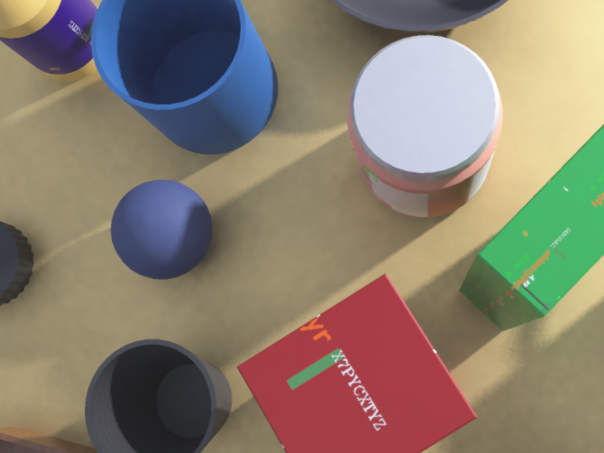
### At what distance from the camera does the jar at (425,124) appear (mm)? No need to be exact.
approx. 433 mm

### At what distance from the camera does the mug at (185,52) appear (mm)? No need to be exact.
approx. 579 mm

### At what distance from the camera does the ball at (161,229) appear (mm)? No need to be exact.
approx. 499 mm

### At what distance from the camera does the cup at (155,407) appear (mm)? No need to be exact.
approx. 541 mm

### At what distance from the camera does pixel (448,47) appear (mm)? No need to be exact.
approx. 437 mm

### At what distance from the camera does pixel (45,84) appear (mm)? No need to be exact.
approx. 595 mm

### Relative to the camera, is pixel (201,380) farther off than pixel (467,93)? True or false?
true

